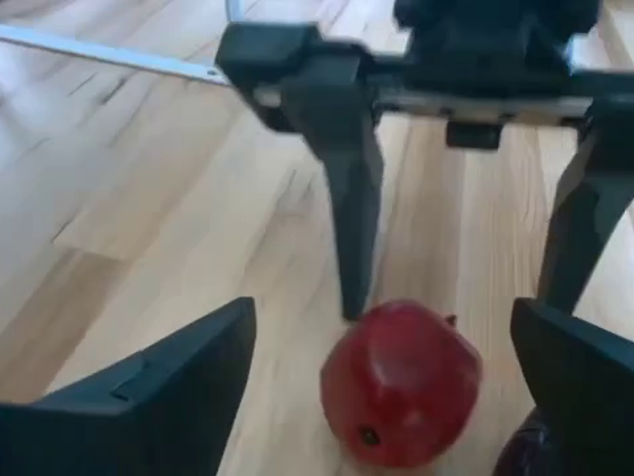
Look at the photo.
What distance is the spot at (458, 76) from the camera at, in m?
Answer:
0.136 m
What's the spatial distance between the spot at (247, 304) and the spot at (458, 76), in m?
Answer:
0.098 m
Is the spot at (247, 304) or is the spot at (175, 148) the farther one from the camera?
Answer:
the spot at (175, 148)
